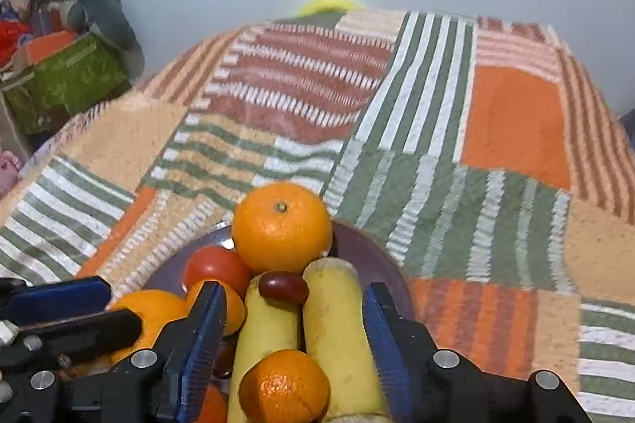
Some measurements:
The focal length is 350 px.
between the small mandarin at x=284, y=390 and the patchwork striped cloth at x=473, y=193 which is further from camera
the patchwork striped cloth
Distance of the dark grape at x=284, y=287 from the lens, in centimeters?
18.5 cm
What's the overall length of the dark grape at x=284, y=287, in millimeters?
28 mm
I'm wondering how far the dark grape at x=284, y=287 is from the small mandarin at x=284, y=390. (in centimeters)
6.9 cm
